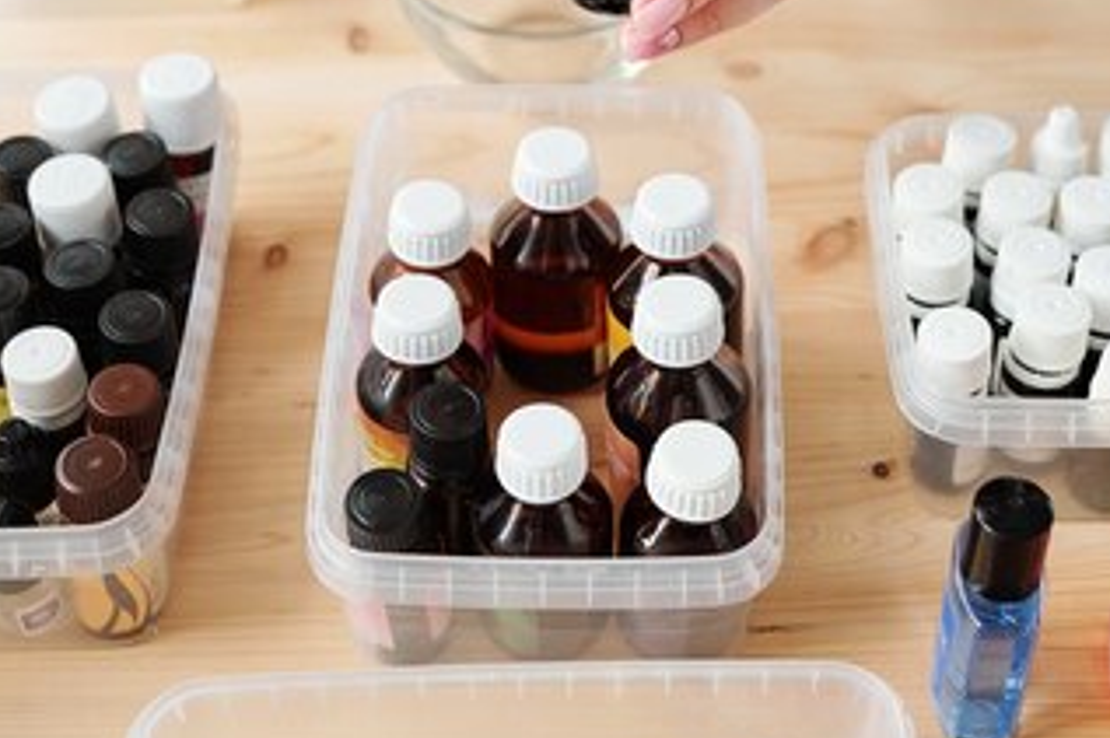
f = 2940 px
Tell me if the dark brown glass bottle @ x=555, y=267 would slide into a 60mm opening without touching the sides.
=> yes
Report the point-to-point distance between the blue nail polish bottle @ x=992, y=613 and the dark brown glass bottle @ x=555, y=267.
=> approx. 162mm
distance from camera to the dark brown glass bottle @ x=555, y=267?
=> approx. 816mm
